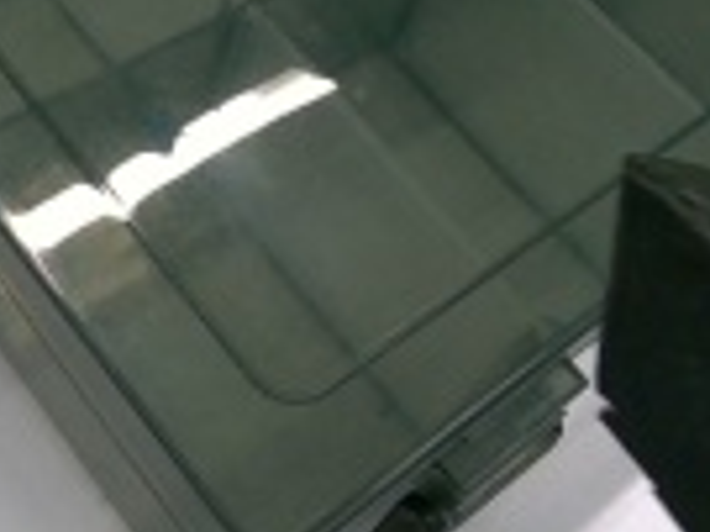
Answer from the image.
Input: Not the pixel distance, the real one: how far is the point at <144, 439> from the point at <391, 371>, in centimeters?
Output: Looks like 3.1 centimeters.
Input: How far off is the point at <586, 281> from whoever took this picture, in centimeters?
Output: Roughly 15.2 centimeters.
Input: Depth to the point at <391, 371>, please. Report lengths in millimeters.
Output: It's about 138 millimeters away.
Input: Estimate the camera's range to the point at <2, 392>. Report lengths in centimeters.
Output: Around 16.8 centimeters.
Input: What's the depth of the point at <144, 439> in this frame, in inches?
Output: 5.0 inches from the camera.
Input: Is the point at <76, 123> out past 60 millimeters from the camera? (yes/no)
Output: Yes.
